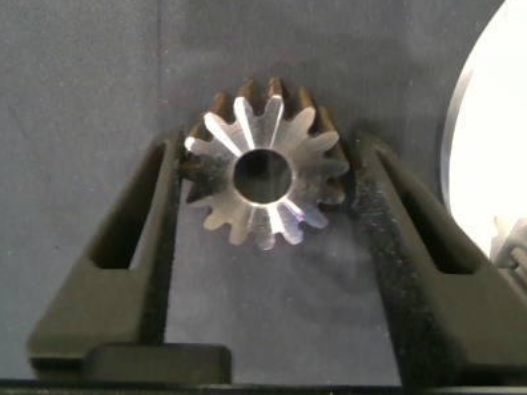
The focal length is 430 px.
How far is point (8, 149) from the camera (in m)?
0.138
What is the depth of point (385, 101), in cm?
12.3
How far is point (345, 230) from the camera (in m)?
0.138
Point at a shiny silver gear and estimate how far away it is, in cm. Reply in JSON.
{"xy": [272, 134], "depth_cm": 10.9}
